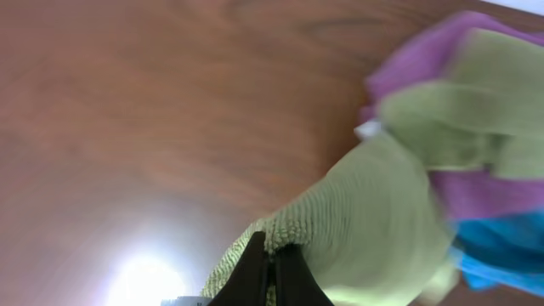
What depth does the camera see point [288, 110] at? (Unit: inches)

About 13.6 inches.

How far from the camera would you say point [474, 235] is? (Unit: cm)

29.5 centimetres, roughly.

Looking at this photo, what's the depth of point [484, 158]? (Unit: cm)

Roughly 28.7 centimetres from the viewpoint.

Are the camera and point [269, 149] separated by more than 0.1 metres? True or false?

True.

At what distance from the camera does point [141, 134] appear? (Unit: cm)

Roughly 34.5 centimetres.

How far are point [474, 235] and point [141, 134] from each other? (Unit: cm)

About 40.2 centimetres, straight-line.

